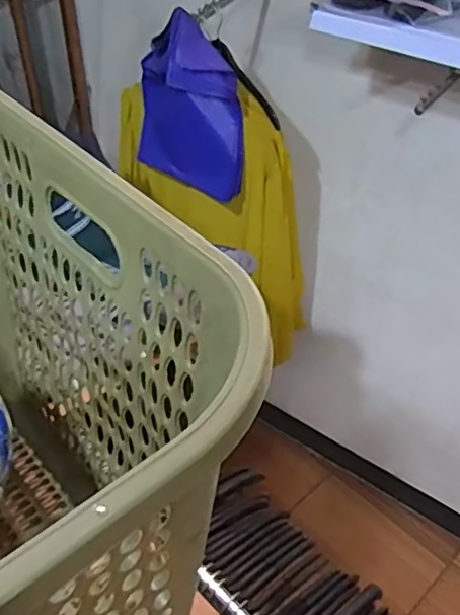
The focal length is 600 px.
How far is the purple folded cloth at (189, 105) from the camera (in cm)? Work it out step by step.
Endpoints: (192, 16), (185, 185)
True span ≈ 35.3 cm
Span in pixels = sqrt((192 - 185)^2 + (185 - 16)^2) = 169 px
Depth = focal length * true span / span in pixels = 600 * 35.3 / 169 = 125.3 cm
